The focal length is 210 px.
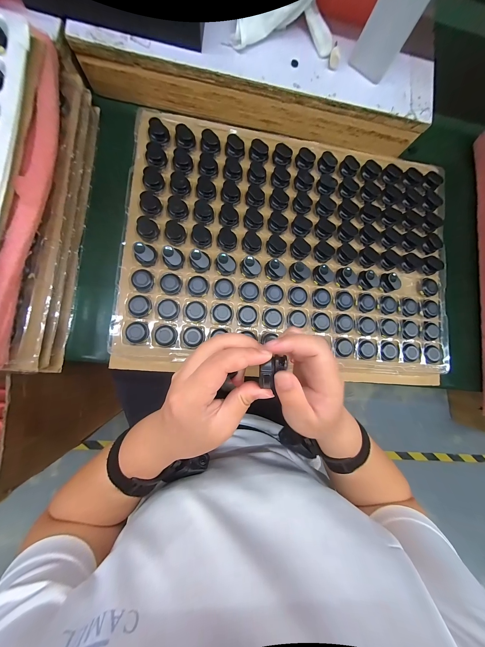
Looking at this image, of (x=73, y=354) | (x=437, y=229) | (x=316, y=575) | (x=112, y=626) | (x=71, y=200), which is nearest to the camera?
(x=112, y=626)

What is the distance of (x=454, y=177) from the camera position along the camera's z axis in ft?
1.36

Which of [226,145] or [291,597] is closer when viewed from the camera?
[291,597]

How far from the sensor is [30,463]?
0.42 m

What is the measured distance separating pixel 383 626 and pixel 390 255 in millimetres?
392

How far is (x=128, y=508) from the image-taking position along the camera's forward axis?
0.23 m

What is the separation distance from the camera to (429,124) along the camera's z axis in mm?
303

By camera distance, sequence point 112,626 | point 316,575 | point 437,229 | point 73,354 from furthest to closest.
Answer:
point 437,229 → point 73,354 → point 316,575 → point 112,626

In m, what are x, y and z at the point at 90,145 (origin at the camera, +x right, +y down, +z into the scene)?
(-0.213, -0.249, 0.288)

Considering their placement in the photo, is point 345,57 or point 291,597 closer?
point 291,597

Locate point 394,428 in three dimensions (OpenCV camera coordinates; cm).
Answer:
(82.2, 56.8, 110.9)

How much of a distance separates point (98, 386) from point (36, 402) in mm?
205

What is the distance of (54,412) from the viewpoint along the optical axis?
1.580ft

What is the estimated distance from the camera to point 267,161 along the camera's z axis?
0.33 metres

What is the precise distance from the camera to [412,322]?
1.084ft

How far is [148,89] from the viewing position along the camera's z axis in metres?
0.29

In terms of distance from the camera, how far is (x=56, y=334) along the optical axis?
263 mm

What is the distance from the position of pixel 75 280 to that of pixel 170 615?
34.7 centimetres

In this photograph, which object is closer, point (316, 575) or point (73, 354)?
point (316, 575)

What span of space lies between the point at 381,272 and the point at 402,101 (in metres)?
0.24

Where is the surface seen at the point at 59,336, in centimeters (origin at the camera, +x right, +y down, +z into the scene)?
(-23.7, 1.7, 26.7)

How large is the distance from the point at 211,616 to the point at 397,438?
1.35m

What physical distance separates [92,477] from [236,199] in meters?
0.41
